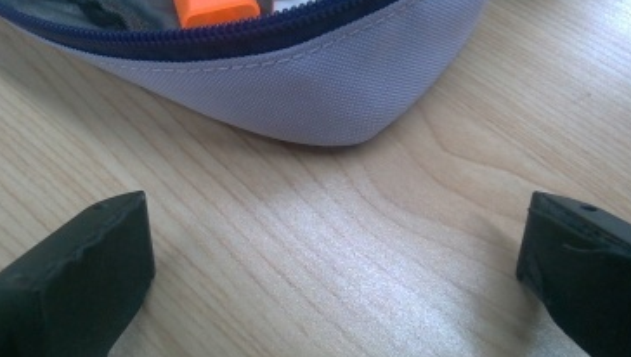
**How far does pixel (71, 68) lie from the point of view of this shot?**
About 12.5 centimeters.

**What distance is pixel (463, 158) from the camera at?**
About 11.3 centimeters.

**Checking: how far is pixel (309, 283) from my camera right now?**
About 9.5 centimeters.

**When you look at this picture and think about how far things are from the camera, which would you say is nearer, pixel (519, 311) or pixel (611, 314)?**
Pixel (611, 314).

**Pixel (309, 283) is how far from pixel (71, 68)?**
About 10.8 centimeters.

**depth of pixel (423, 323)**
About 9.1 centimeters.

